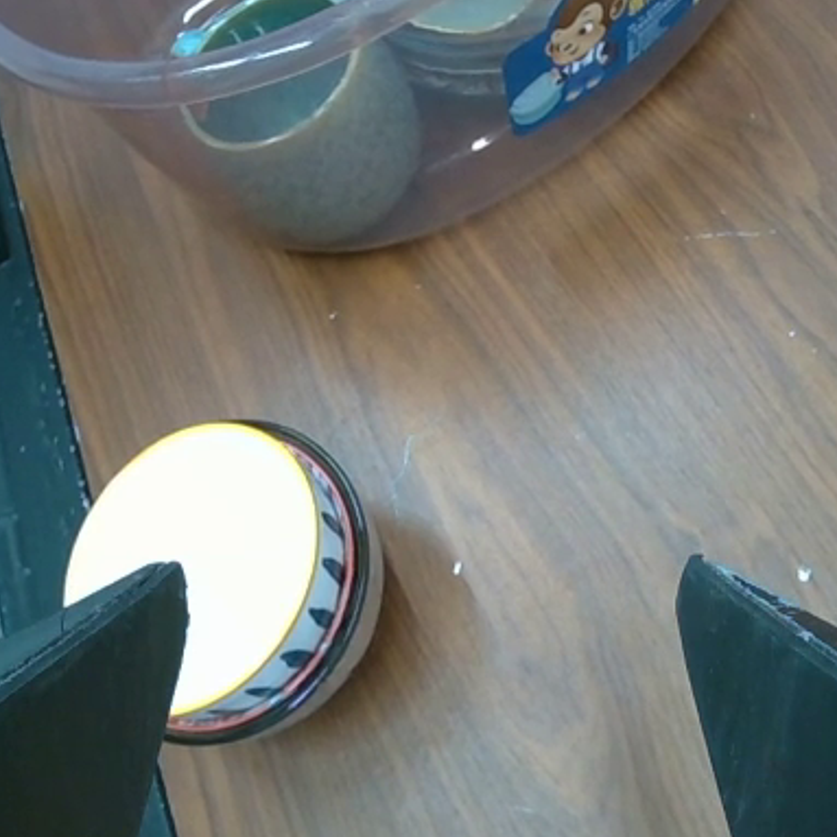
How far to the side of the end effector does the striped bowl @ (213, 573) lie in centimetres?
Left: 7.9 cm

would 4.9 cm of forward travel leave the gripper short of the striped bowl
Yes or no?
Yes

